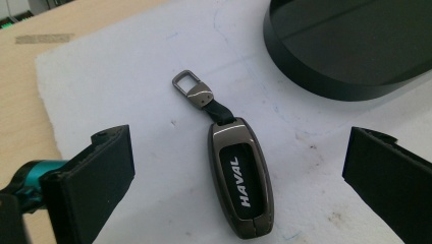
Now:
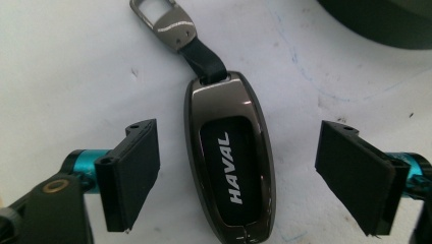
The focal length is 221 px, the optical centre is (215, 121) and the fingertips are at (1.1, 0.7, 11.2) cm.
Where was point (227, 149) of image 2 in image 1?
[237, 167]
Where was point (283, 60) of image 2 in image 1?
[269, 111]
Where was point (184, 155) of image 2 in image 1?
[208, 174]
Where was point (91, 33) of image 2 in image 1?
[146, 99]
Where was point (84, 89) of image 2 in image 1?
[139, 134]
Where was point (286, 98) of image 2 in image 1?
[274, 134]
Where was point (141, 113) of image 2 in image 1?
[177, 148]
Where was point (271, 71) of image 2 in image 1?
[262, 118]
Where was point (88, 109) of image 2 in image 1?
[141, 147]
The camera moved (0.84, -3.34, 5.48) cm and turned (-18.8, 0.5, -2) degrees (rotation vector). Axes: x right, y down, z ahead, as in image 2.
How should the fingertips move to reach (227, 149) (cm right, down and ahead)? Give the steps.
In image 1: (237, 167)
Lens distortion: small
Corrected for the turn = (237, 167) rotated by (18.8, -0.5, 2) degrees = (234, 94)
Shift in y = 94 - 149 = -55 px
Pixels from centre = 94 - 121 = -27 px
Depth = (focal length × move down - pixels from centre × move ahead) / shift = (221 × (-3.34) - (-27) × 5.48) / (-55) = (-738.14 - (-147.96)) / (-55) = -590.18 / (-55) = 10.7 cm
Right of the camera = (x - centre x) × depth / focal length = (227 - 215) × 10.7 / 221 = 0.6 cm
Down from the camera = (y - centre y) × depth / focal length = (149 - 121) × 10.7 / 221 = 1.4 cm
Offset = (right, down, depth) - fingertips = (0.6, 1.4, 10.7) - (1.1, 0.7, 11.2) = (-0.5, 0.7, -0.5) cm
Is that point where the fingertips would close? yes
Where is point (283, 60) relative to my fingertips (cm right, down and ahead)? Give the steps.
In image 1: (269, 111)
Lens distortion: small
Corrected for the turn = (269, 111) rotated by (18.8, -0.5, 2) degrees = (272, 37)
Shift in y = 37 - 60 = -23 px
Pixels from centre = 37 - 121 = -84 px
Depth = (focal length × move down - pixels from centre × move ahead) / shift = (221 × (-3.34) - (-84) × 5.48) / (-23) = (-738.14 - (-460.32)) / (-23) = -277.82 / (-23) = 12.1 cm
Right of the camera = (x - centre x) × depth / focal length = (283 - 215) × 12.1 / 221 = 3.7 cm
Down from the camera = (y - centre y) × depth / focal length = (60 - 121) × 12.1 / 221 = -3.3 cm
Offset = (right, down, depth) - fingertips = (3.7, -3.3, 12.1) - (1.1, 0.7, 11.2) = (2.6, -4.0, 0.9) cm
Is that point where the fingertips would close? no
